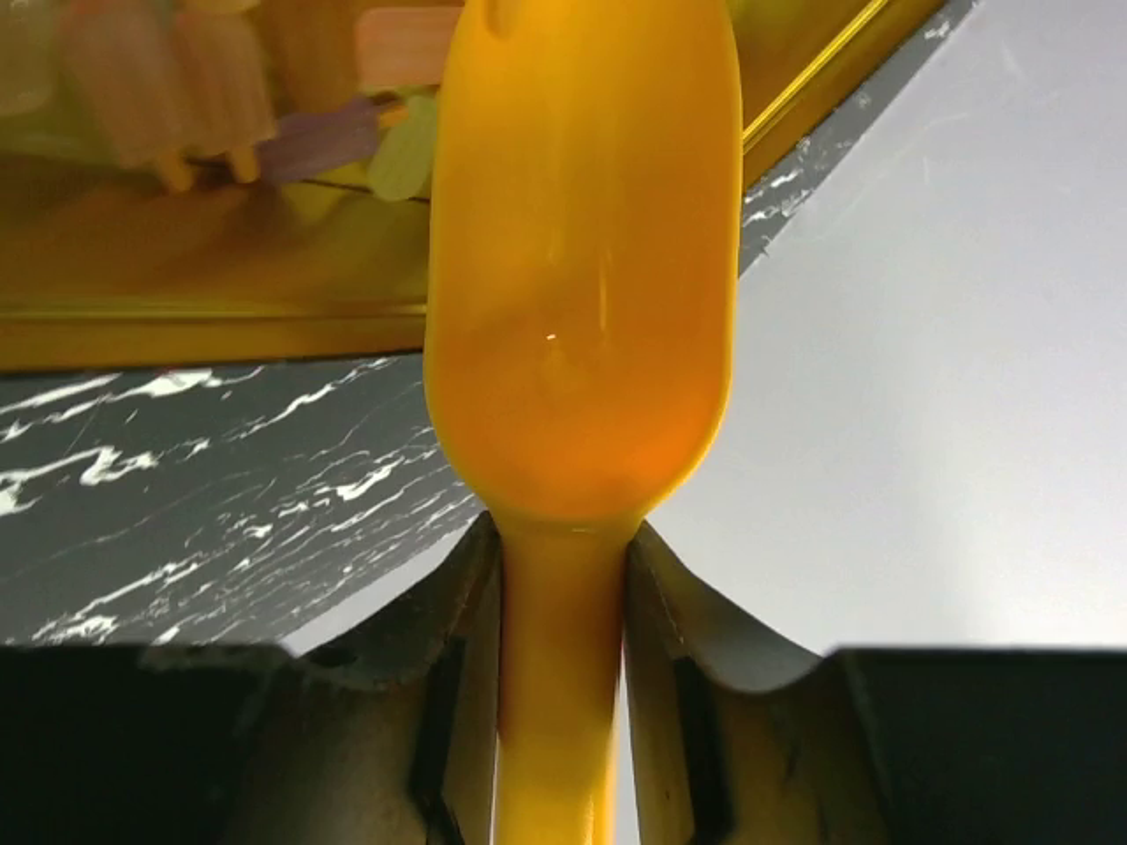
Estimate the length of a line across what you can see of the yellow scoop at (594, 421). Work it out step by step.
Actual size ≈ 4.7 cm
Opposite edges: (432, 415), (715, 426)
Apparent size = sqrt((715 - 432)^2 + (426 - 415)^2) = 283 px
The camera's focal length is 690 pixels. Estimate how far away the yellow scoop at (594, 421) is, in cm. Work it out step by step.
Depth = focal length * actual size / apparent size = 690 * 4.7 / 283 = 11.5 cm
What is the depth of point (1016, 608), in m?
0.518
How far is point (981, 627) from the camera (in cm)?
54.5
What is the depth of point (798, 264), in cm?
53.6
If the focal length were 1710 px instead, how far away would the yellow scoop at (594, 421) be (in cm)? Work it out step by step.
Depth = focal length * actual size / apparent size = 1710 * 4.7 / 283 = 28.4 cm
